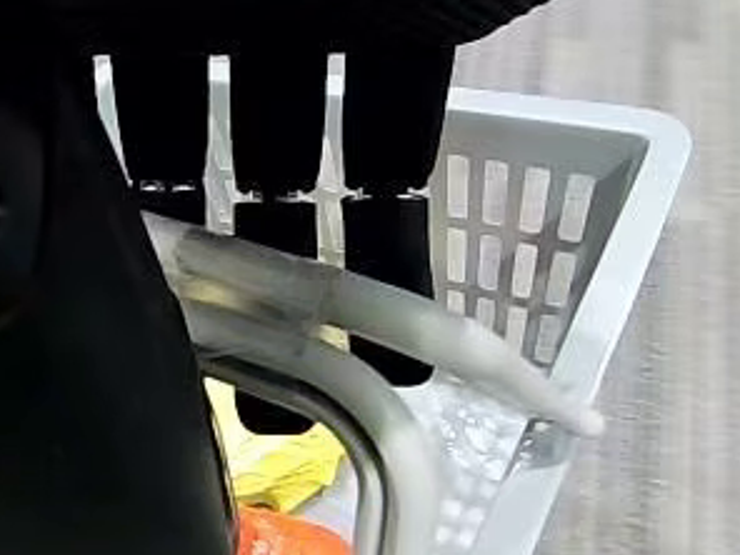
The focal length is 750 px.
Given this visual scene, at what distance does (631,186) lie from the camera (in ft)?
1.083

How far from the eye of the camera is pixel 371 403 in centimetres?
10.6

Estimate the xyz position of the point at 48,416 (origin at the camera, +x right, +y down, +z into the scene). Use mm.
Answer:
(-29, 13, 63)

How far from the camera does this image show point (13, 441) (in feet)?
0.207

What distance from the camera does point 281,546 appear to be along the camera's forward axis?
0.397m

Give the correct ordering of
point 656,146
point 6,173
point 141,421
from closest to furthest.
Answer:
point 6,173
point 141,421
point 656,146

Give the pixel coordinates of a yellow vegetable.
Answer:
[276,463]

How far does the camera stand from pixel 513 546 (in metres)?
0.262

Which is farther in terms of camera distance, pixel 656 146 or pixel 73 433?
pixel 656 146

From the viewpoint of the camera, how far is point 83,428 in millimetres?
67

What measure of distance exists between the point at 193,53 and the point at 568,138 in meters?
0.279

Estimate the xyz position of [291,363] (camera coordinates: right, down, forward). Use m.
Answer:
(-0.011, 0.012, 0.105)

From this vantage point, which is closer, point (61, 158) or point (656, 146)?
point (61, 158)

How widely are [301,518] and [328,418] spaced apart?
35.4 cm

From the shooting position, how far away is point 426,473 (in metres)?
0.111

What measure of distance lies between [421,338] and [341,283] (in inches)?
0.63

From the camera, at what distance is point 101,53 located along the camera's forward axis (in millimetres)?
66

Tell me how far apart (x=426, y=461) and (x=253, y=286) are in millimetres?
35
